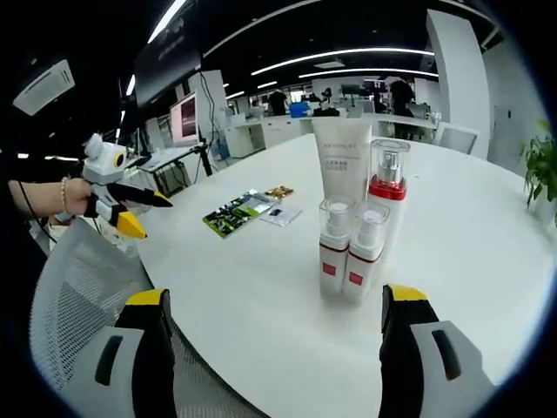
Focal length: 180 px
Prompt: Which one is closer to the lens, point x=378, y=103 or point x=409, y=281, in this image?
Response: Point x=409, y=281

Prompt: Estimate the camera's range to point x=287, y=338.
Response: 16.5 centimeters

Prompt: Camera distance of point x=218, y=117?
Response: 368.8 centimeters

Prompt: How far back from the lens is point x=184, y=139?
Response: 77.1 centimeters

